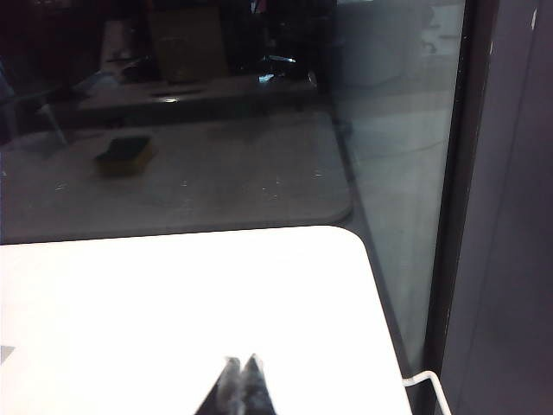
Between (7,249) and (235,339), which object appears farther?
(7,249)

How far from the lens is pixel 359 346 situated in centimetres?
31.6

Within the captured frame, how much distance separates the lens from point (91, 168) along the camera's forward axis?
451 millimetres

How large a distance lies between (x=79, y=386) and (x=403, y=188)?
38.0 centimetres

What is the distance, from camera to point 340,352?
31.2 cm

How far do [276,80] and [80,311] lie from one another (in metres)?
0.299

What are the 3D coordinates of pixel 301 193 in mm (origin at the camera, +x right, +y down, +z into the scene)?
(23, -15, 469)

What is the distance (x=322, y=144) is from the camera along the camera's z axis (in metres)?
0.436

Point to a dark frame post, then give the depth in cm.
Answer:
(509, 200), 41.5 cm

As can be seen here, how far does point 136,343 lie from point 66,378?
5.7 centimetres

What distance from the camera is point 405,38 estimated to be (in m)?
0.383

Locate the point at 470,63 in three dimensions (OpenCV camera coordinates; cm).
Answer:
(18.3, -13.8, 38.2)

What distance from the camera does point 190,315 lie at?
36.5 cm

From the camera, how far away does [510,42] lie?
13.36 inches

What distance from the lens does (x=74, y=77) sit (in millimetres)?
396

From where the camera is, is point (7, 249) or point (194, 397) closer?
point (194, 397)

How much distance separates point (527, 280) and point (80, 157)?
21.07 inches
